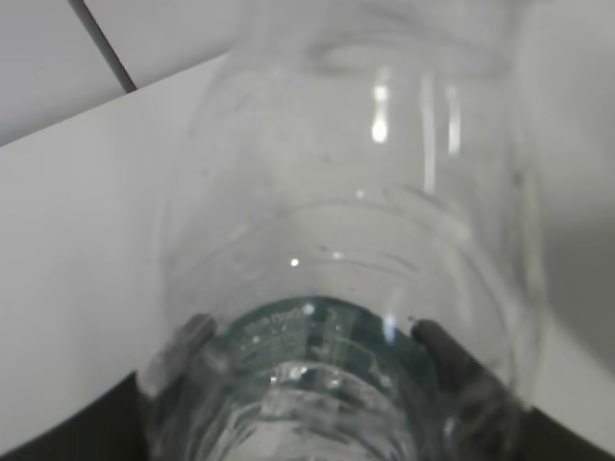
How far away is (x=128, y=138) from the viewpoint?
1.236 ft

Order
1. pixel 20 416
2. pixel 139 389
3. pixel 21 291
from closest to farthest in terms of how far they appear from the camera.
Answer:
pixel 139 389, pixel 20 416, pixel 21 291

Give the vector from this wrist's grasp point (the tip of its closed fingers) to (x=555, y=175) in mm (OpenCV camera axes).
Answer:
(150, -56, 171)

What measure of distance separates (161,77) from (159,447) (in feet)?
1.215

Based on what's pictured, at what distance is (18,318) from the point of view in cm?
30.5

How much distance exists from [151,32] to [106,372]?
0.249 metres

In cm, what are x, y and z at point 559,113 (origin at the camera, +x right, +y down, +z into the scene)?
(16.6, -6.7, 31.5)

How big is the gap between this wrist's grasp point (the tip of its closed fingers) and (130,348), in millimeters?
199

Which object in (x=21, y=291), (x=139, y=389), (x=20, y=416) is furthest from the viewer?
(x=21, y=291)

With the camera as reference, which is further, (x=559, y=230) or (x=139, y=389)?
(x=559, y=230)

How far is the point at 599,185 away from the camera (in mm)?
283

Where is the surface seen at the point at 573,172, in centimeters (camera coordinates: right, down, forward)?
(16.2, -2.6, 29.0)

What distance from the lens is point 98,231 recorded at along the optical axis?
1.090 ft

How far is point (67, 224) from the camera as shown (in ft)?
1.118

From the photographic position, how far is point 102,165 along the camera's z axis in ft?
1.199

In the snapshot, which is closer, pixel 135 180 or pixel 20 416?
pixel 20 416

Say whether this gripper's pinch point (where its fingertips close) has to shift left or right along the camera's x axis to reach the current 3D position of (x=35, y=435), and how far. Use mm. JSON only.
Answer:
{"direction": "left", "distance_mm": 153}

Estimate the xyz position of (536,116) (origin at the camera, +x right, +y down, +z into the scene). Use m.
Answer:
(0.152, -0.065, 0.317)

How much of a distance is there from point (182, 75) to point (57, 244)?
0.172m

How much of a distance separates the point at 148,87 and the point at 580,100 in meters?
0.329

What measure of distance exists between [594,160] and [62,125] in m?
0.394

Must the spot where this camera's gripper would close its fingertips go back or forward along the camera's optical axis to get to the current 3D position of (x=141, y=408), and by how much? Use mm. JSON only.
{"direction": "back", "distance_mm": 44}

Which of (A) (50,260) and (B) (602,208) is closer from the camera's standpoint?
(B) (602,208)

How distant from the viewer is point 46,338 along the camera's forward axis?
29.4 centimetres

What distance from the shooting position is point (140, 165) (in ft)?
1.179

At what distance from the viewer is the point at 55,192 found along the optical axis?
35.9cm

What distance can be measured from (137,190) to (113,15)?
12.8 cm
